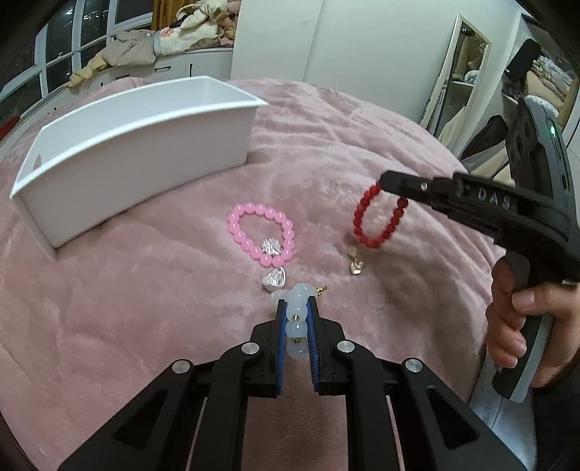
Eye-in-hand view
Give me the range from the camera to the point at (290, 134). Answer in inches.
Estimated at 13.2 inches.
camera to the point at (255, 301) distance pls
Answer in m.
0.182 metres or so.
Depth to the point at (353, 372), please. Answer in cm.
Estimated at 6.4 centimetres.
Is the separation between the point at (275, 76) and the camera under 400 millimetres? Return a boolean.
false
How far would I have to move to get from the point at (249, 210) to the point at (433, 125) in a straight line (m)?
Roughly 2.242 metres.
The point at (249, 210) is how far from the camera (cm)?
23.3 centimetres from the camera.
